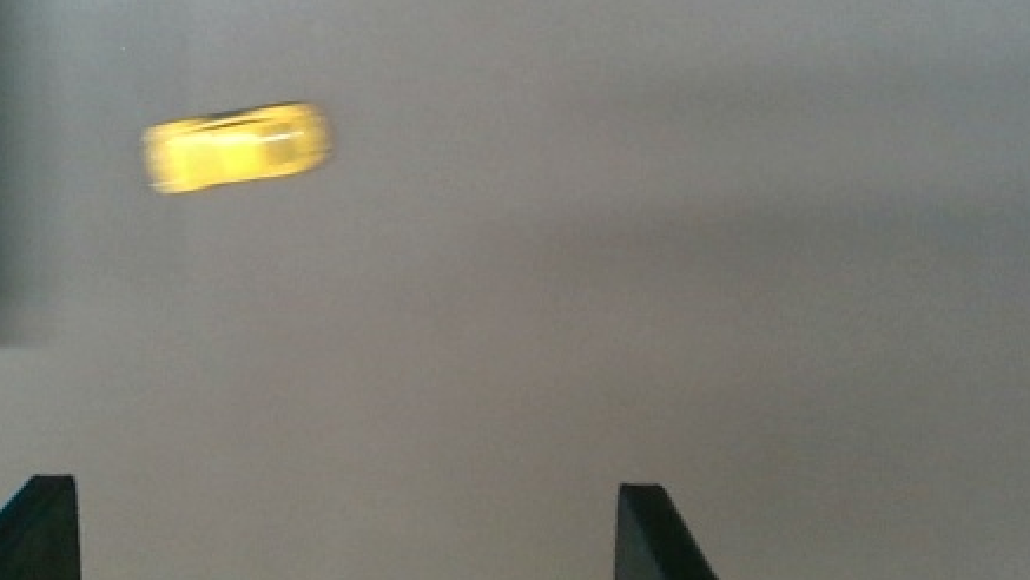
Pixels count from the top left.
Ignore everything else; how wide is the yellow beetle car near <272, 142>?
~4.4 cm
